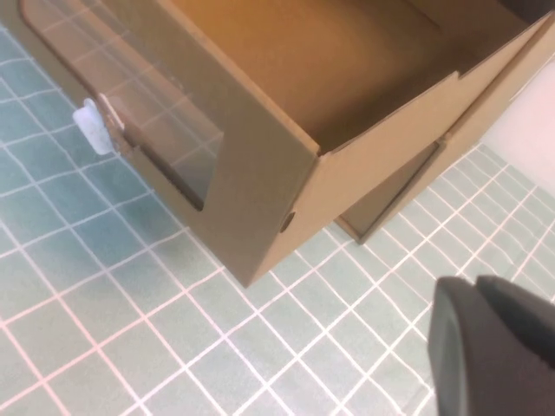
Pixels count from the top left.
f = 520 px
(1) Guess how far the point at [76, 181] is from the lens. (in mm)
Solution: 443
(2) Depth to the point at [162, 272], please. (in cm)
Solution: 41.8
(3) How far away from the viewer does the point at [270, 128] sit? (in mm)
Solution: 217
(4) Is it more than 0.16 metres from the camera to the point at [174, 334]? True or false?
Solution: True
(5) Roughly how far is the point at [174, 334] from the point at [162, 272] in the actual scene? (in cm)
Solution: 5.4
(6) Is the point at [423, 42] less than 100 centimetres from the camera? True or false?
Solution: True
